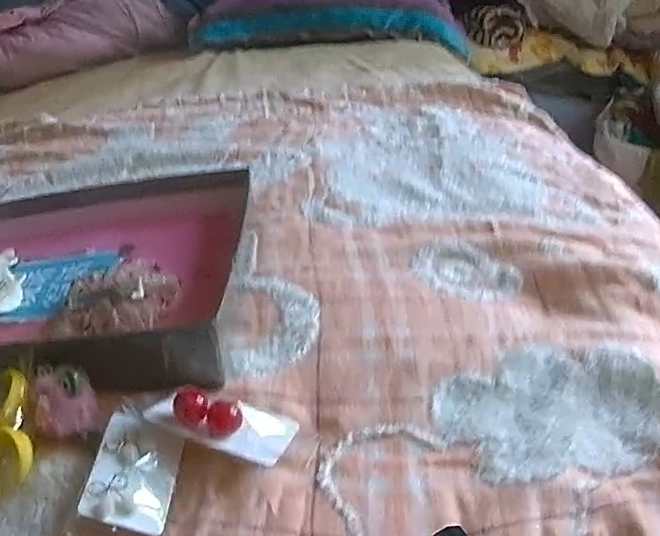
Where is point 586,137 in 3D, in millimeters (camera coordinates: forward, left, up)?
(1557, -786, 417)

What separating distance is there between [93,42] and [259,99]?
76.8cm

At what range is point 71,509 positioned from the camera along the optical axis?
0.227m

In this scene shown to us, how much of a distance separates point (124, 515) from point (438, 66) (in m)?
0.965

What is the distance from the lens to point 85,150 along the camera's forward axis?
0.665 m

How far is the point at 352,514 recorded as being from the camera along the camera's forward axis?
22.8 centimetres

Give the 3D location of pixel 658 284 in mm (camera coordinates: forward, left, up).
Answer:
(362, -242, 0)

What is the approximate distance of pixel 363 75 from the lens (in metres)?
0.939

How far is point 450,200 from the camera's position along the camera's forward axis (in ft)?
1.590

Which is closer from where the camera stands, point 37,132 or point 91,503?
point 91,503

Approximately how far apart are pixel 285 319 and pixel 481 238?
0.567 feet

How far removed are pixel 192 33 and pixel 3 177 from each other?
767mm

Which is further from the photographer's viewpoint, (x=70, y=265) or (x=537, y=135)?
(x=537, y=135)

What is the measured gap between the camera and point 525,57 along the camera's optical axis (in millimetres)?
1527

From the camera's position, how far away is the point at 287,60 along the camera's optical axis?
1105 millimetres

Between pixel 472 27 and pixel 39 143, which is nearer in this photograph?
pixel 39 143

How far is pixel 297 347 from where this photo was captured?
12.57 inches

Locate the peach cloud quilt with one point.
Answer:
(385, 508)
